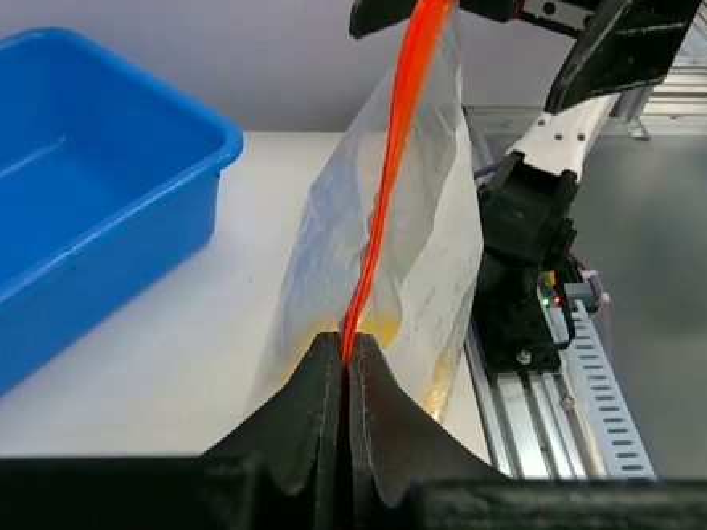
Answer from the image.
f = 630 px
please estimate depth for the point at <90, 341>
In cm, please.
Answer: 55.0 centimeters.
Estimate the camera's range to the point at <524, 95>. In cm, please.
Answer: 82.9 centimeters.
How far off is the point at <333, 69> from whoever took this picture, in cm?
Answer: 76.9 centimeters.
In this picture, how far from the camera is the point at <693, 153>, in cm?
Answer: 80.4 centimeters.
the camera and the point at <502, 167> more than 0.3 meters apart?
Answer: Yes.
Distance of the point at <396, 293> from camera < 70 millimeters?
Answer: No.
